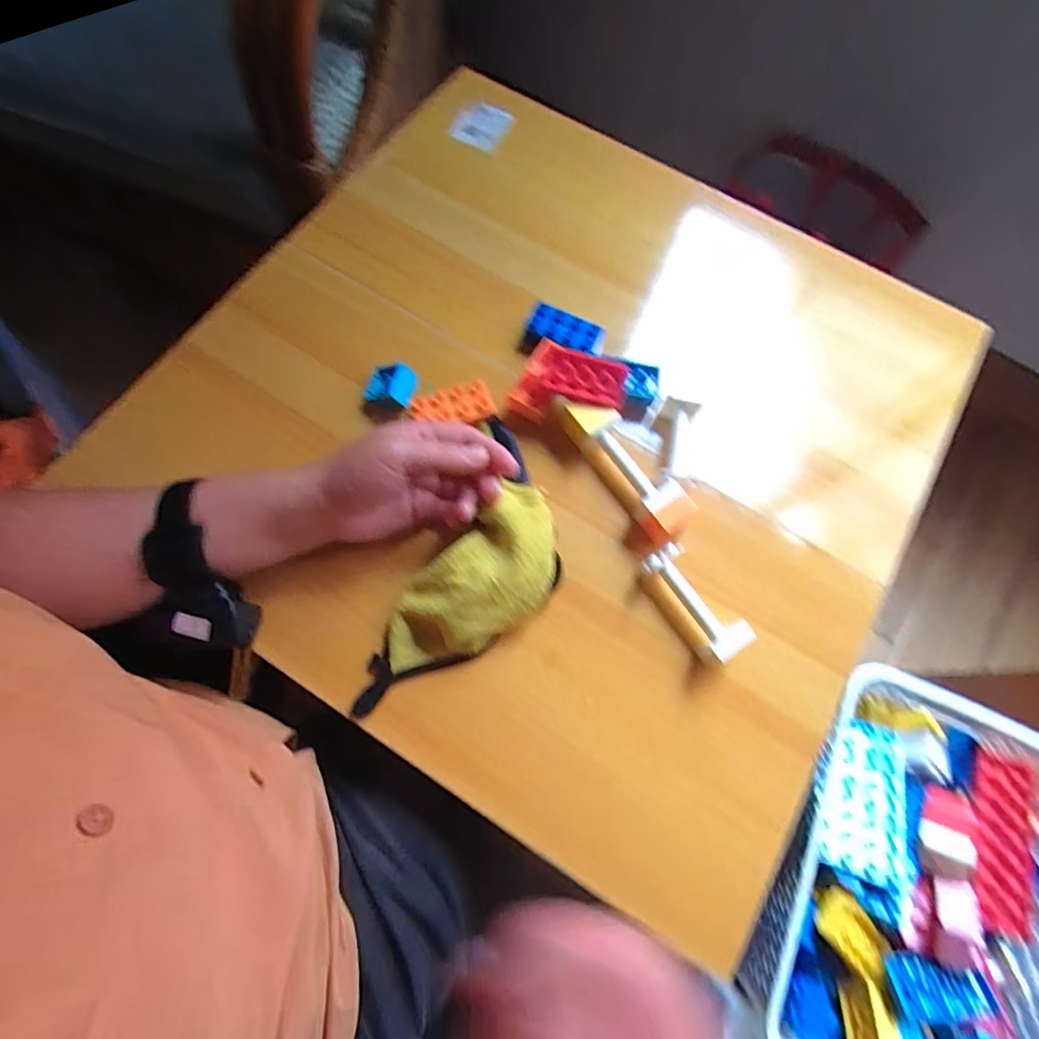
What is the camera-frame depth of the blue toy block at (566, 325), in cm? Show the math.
Edge pixels: (523, 326), (603, 344)
Physical size across the line of sight ~ 7.0 cm
Apparent size = sqrt((603 - 523)**2 + (344 - 326)**2) = 82 px
Focal length ~ 520 px
Depth = focal length * physical size / apparent size = 520 * 7.0 / 82 = 44.4 cm
